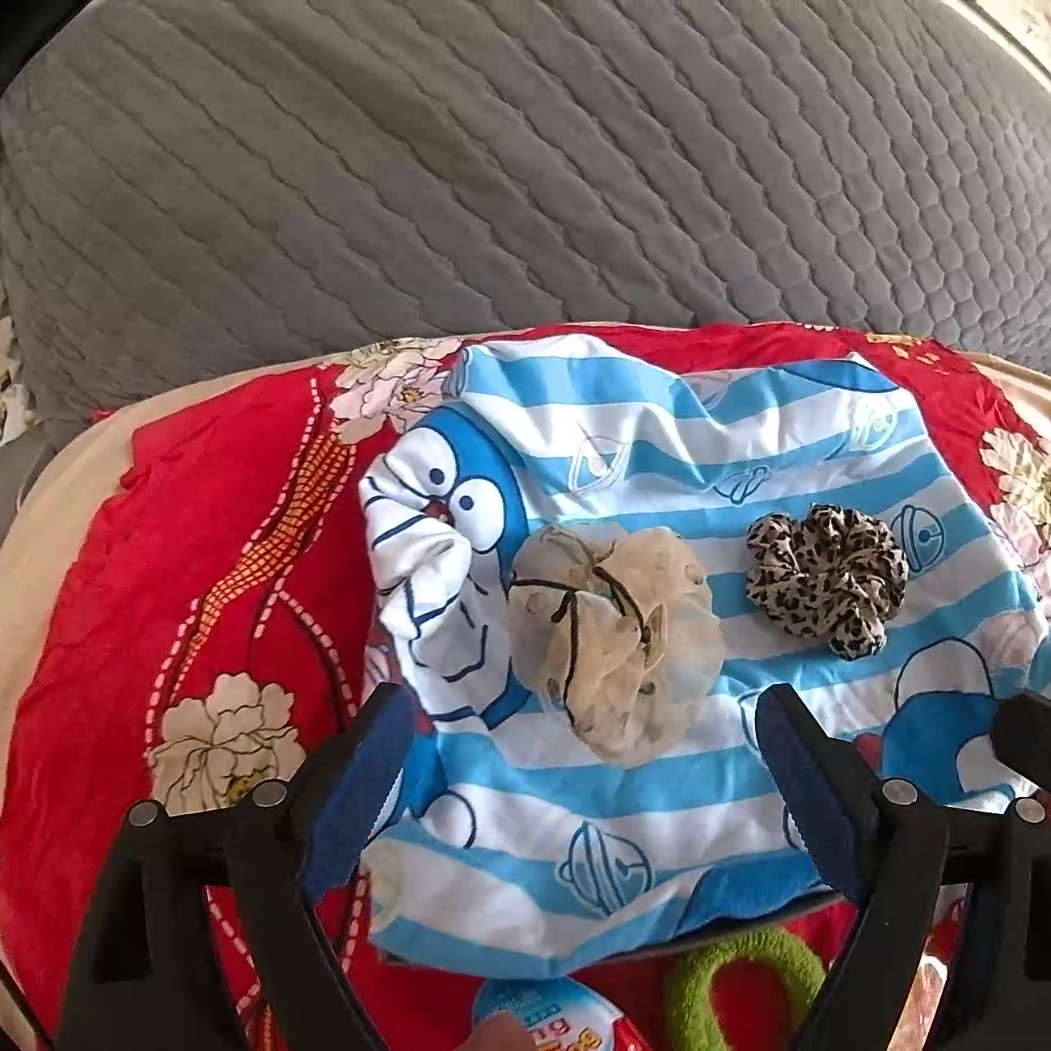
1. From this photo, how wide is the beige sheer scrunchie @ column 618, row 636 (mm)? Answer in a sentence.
To grasp the beige sheer scrunchie @ column 618, row 636, the gripper must open about 80 millimetres.
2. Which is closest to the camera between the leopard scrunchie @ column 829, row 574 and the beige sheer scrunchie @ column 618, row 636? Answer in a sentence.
In the comparison between the leopard scrunchie @ column 829, row 574 and the beige sheer scrunchie @ column 618, row 636, the closer to the camera is the beige sheer scrunchie.
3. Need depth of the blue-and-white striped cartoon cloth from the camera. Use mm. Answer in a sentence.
The camera is separated from the blue-and-white striped cartoon cloth by 148 millimetres.
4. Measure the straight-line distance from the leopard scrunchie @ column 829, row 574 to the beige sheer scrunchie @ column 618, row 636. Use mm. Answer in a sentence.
As the crow flies, the leopard scrunchie @ column 829, row 574 to the beige sheer scrunchie @ column 618, row 636 is 94 millimetres.
